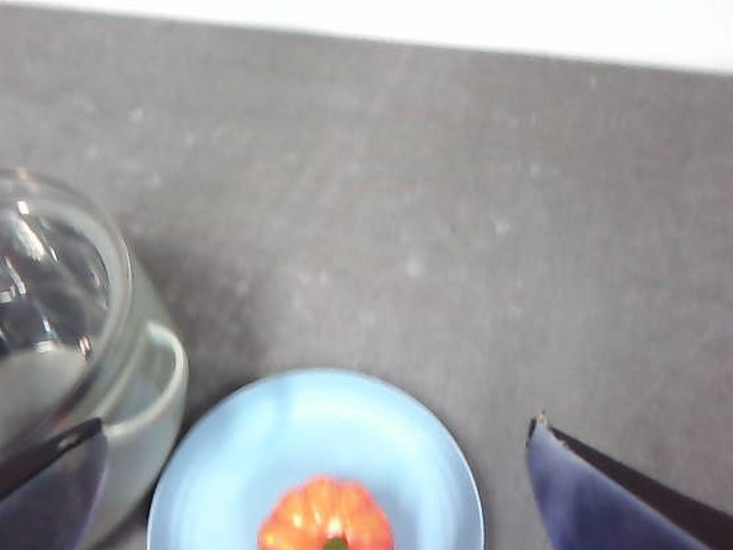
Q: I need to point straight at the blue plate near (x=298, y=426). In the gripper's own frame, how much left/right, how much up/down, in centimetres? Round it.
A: Go 1 cm to the left and 15 cm down.
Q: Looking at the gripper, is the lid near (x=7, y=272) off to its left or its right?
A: Left, I think.
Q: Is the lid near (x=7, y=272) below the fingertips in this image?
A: No.
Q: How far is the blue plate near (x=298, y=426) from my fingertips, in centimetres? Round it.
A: 29 cm.
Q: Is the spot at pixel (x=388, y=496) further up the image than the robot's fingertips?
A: No.
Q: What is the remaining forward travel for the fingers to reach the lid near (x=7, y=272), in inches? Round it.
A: It's 12 in.
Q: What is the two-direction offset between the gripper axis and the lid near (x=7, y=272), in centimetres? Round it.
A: The sideways and vertical offset from the gripper's axis to the lid near (x=7, y=272) is 22 cm to the left and 5 cm down.
